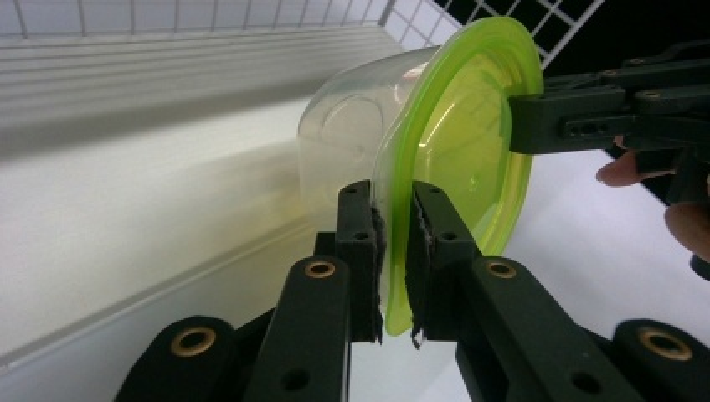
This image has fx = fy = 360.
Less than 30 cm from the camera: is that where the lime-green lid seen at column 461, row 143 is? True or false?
true
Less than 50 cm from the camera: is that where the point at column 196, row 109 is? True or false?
true
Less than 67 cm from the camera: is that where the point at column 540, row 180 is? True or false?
true
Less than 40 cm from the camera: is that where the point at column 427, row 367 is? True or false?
true
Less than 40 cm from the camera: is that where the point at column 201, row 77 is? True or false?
true
